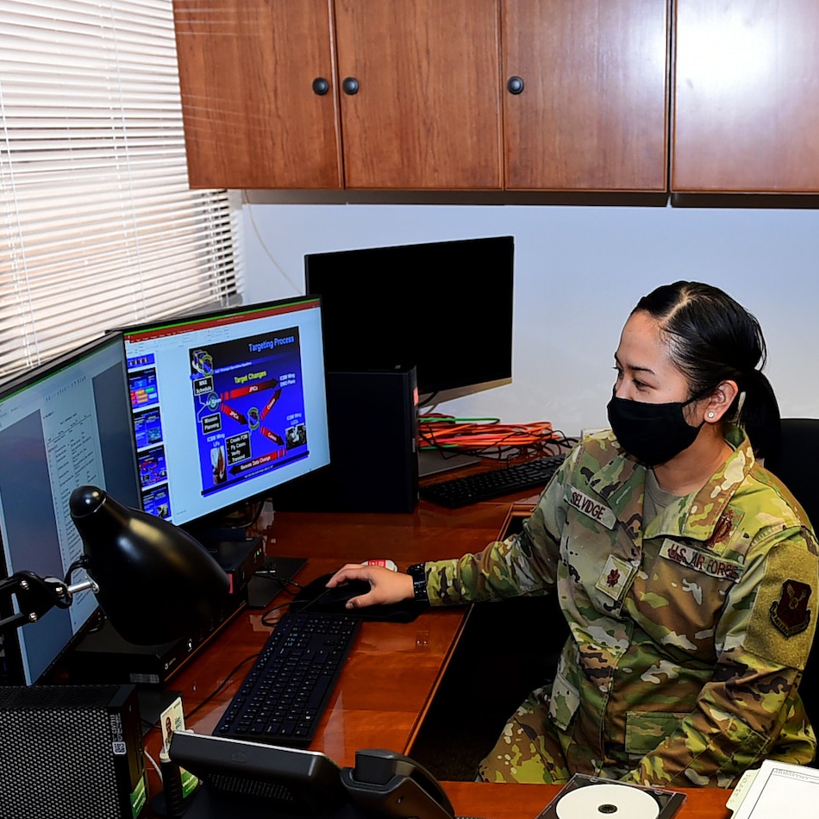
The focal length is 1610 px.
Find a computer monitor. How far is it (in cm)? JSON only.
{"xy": [40, 477], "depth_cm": 159.4}
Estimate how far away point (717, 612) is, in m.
1.794
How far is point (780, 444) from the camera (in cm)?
194.8
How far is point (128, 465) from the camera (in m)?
1.863
